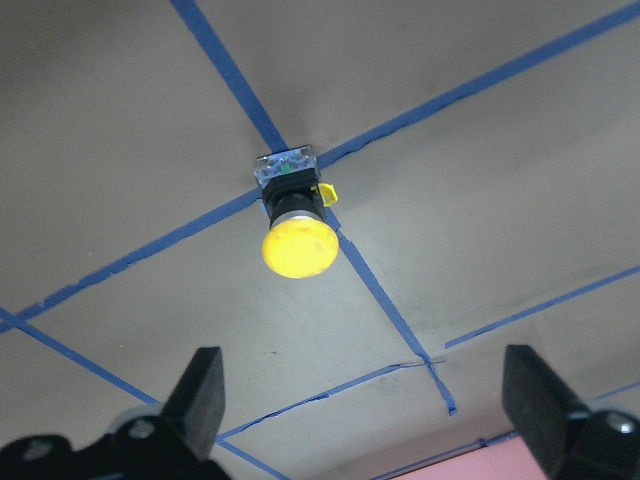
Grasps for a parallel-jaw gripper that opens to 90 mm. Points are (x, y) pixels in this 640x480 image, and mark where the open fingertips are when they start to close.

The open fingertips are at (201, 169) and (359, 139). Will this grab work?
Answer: No

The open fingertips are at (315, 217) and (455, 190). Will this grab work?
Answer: No

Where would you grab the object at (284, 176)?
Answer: [[241, 223], [351, 209]]

